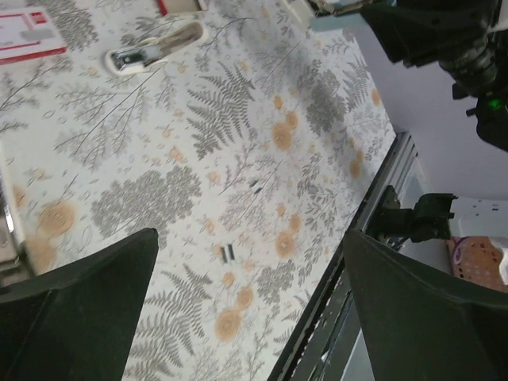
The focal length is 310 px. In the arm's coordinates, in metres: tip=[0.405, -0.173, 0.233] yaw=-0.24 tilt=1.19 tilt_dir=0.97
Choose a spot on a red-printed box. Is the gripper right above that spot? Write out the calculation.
Red-printed box: pixel (28, 35)
Going straight down, the gripper lands at: (105, 241)
Error right in the picture ~ -0.086 m
Error up in the picture ~ 0.178 m
Picture right, in the arm's axes = (cos(yaw), sin(yaw)) = (cos(-0.24), sin(-0.24)) = (0.971, -0.238)
Picture up, in the arm's axes = (-sin(yaw), cos(yaw)) = (0.238, 0.971)
Move = error right * picture right + error up * picture up = -0.086 * (0.971, -0.238) + 0.178 * (0.238, 0.971) = (-0.041, 0.193) m
Goal = tip + move = (0.405, -0.173) + (-0.041, 0.193) = (0.364, 0.020) m
Length of the move = sqrt((-0.041)**2 + 0.193**2) = 0.197 m
Lined up (within 0.02 m)? 0.197 >= 0.02, so no
